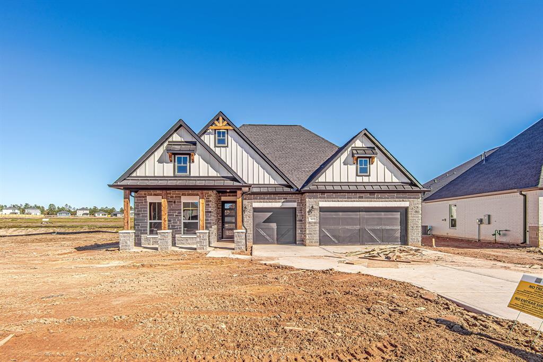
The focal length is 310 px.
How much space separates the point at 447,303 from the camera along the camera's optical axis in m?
6.62

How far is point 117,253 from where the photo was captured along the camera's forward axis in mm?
14766

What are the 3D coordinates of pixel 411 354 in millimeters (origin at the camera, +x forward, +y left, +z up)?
(4402, -1965, -2437)

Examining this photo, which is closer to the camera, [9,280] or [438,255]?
[9,280]

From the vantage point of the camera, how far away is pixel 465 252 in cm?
1539

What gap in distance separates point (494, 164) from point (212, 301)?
2351cm

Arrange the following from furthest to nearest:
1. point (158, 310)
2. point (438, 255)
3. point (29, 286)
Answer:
1. point (438, 255)
2. point (29, 286)
3. point (158, 310)

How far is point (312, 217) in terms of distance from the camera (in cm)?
1769

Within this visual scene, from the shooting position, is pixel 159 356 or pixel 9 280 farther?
pixel 9 280

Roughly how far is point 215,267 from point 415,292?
647cm

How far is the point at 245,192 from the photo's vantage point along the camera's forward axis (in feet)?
58.7

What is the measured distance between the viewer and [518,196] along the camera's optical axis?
18.1m

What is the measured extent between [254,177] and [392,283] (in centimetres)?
1126

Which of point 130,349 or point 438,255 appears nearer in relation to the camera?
point 130,349

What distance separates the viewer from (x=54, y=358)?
4.37m

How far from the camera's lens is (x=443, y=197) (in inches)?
984

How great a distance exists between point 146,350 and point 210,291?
10.7 ft

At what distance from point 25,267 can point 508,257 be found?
1950 centimetres

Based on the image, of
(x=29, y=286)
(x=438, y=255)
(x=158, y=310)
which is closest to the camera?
(x=158, y=310)

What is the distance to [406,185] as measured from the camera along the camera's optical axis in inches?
720

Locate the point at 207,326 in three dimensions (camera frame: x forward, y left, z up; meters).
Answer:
(5.46, 1.12, -2.53)

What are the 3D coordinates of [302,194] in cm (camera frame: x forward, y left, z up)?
(1822, -180, -77)

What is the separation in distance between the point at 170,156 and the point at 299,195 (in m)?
7.51
